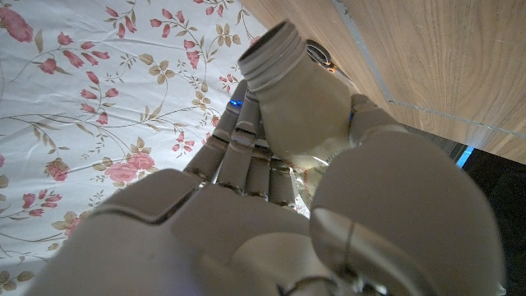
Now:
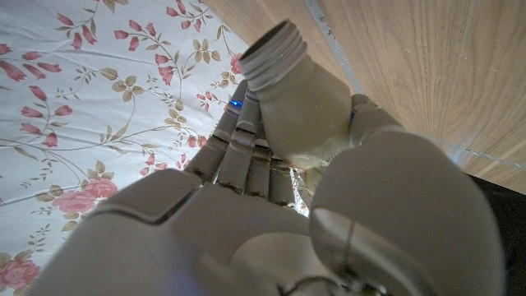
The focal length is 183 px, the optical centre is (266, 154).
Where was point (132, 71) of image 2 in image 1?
[165, 57]
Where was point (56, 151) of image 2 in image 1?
[107, 128]
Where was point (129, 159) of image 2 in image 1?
[163, 137]
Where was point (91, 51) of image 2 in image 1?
[132, 39]
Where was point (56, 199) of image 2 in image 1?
[107, 169]
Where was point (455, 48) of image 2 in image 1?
[463, 21]
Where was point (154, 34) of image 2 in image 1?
[182, 21]
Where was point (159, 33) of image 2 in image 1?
[187, 20]
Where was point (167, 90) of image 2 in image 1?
[194, 74]
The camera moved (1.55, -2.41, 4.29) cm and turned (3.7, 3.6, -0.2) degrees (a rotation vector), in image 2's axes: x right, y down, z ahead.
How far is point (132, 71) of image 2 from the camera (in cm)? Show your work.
In image 1: (165, 57)
Lens distortion: small, but non-square pixels can throw off triangulation
Estimated depth ≈ 36.8 cm
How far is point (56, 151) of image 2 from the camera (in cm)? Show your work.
In image 1: (107, 128)
Lens distortion: small
Corrected for the turn = (107, 128) rotated by (-3.7, -3.6, 0.2) degrees = (87, 138)
Disparity in x = 87 - 56 = 31 px
Pixels from centre = 87 - 266 = -179 px
Depth = (focal length × move right - pixels from centre × move ahead) / disparity = (183 × 1.55 - (-179) × 4.29) / 31 = (283.65 - (-767.91)) / 31 = 1051.56 / 31 = 33.9 cm
